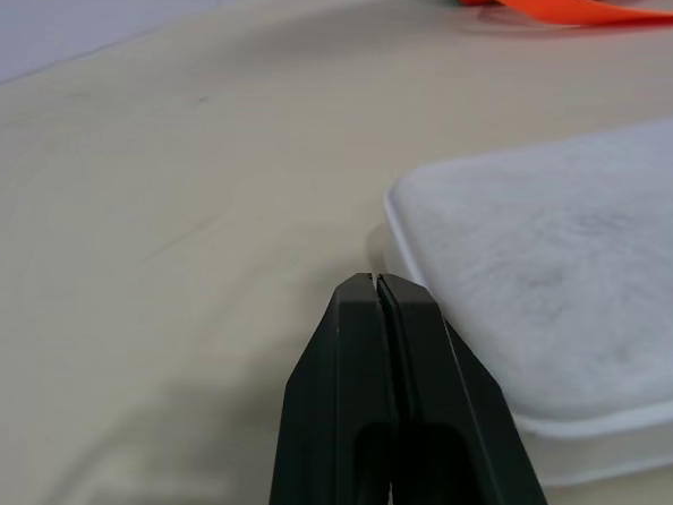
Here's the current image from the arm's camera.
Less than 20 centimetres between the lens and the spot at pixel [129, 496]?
Yes

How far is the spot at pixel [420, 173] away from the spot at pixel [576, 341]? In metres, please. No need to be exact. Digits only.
0.07

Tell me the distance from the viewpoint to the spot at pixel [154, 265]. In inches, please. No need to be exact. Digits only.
7

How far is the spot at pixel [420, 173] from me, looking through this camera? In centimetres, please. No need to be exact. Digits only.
13

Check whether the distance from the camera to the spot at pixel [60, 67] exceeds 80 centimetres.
No

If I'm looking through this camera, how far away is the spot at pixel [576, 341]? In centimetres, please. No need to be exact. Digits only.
8

